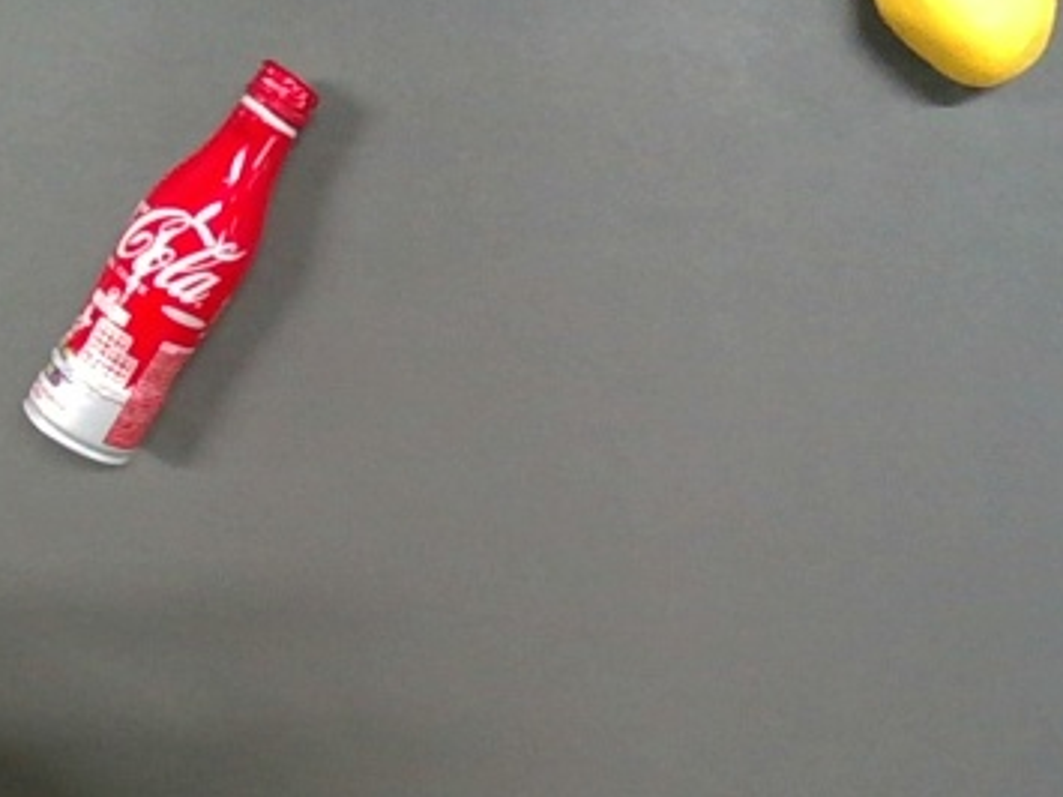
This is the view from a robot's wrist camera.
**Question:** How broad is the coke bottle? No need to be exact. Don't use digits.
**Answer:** five centimetres

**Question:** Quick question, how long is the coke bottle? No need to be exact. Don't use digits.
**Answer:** nineteen centimetres

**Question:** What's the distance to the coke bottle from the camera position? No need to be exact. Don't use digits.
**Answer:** forty-eight centimetres

